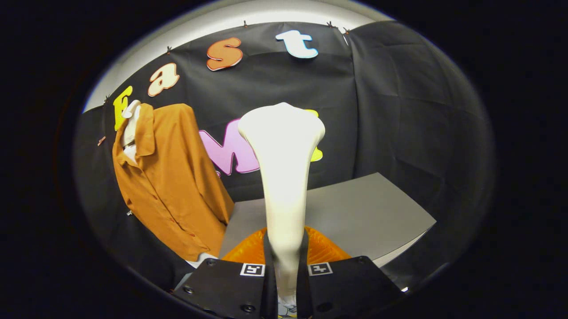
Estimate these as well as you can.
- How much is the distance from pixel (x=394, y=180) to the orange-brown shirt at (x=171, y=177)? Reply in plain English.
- It comes to 102.2 cm.
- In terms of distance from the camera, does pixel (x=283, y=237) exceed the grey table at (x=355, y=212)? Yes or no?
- No.
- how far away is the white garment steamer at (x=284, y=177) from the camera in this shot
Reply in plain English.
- 10.7 cm.
